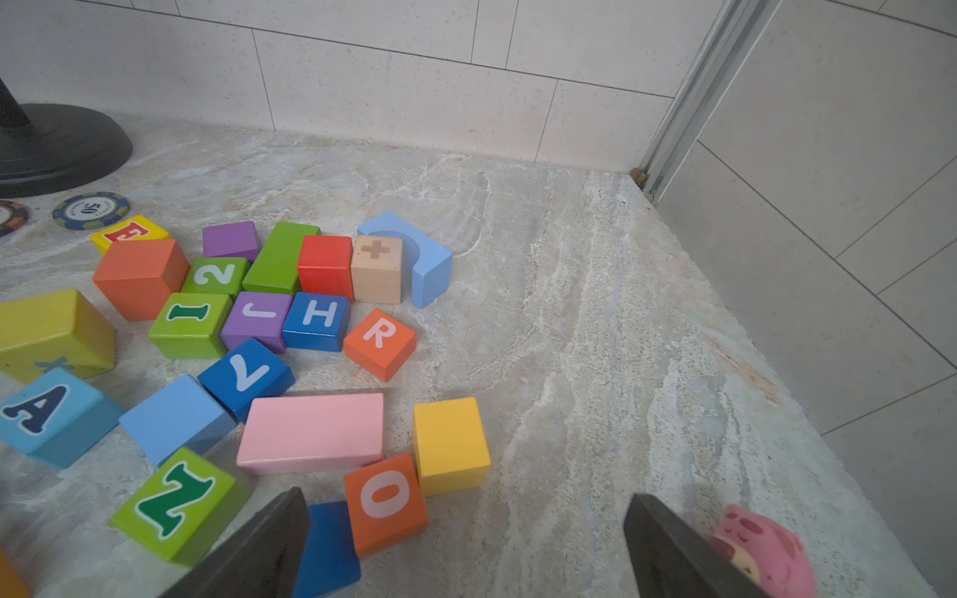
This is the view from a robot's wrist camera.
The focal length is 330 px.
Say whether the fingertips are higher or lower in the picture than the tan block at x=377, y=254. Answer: Lower
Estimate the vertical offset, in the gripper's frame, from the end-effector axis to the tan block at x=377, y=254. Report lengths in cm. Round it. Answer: 3 centimeters up
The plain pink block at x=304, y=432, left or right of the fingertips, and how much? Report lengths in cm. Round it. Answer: 7 centimeters left
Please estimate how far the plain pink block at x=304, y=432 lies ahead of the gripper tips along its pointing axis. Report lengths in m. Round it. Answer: 0.05 meters
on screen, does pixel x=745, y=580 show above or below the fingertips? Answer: Below
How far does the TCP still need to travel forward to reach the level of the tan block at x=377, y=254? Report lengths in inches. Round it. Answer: 6 inches
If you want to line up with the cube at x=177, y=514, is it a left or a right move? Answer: Left
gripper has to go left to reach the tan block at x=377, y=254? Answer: Yes
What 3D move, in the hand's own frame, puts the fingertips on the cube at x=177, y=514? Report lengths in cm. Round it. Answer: 11 centimeters left, 3 centimeters down, 2 centimeters forward
